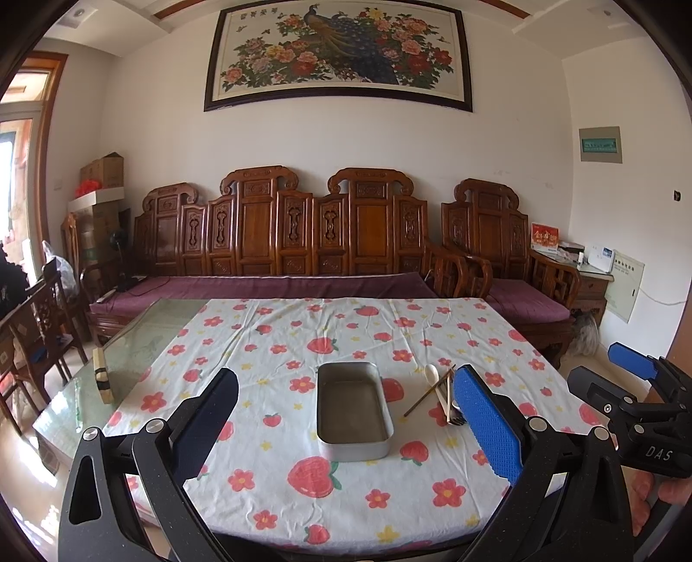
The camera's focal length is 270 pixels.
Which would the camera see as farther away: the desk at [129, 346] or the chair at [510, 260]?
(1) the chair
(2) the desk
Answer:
1
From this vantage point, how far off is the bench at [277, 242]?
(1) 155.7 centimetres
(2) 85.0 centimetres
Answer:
1
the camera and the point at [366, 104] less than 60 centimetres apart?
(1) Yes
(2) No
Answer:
2
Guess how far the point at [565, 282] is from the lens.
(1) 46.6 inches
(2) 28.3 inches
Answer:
1
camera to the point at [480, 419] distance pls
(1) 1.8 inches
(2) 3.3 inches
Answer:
2
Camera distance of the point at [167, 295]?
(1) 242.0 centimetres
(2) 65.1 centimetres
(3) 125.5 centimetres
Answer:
3
